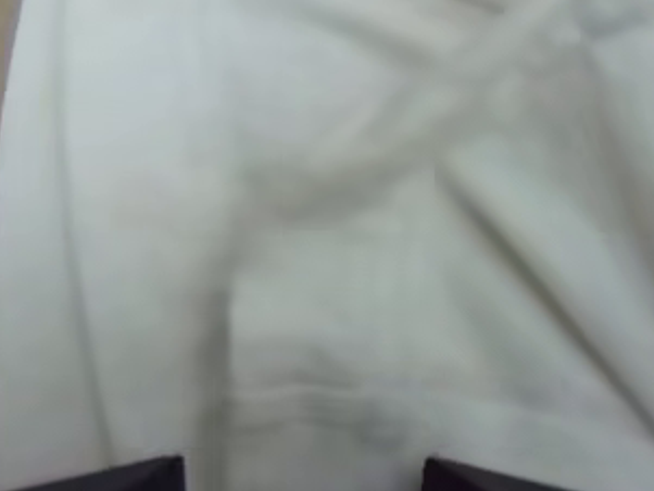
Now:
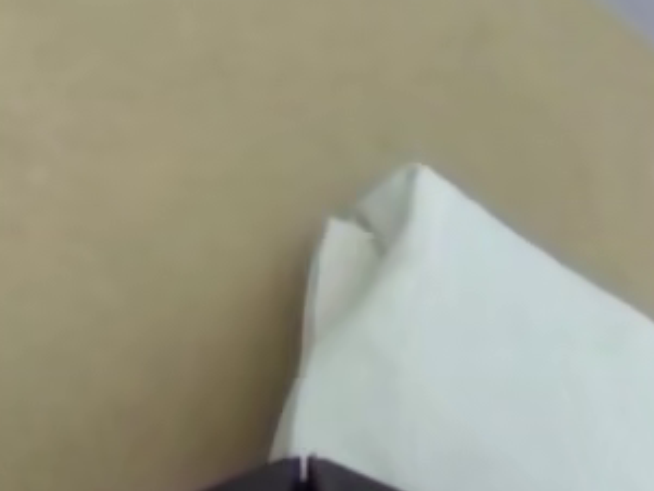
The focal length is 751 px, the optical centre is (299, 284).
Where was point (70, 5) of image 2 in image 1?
out of view
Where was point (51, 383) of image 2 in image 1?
out of view
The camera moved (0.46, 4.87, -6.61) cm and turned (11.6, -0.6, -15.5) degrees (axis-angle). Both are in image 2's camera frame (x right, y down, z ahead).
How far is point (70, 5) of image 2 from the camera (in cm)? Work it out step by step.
In image 1: out of view, so can't triangulate
Depth by eye ≈ 19.7 cm
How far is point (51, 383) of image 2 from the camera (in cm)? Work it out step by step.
In image 1: out of view, so can't triangulate
Depth by eye ≈ 16.8 cm
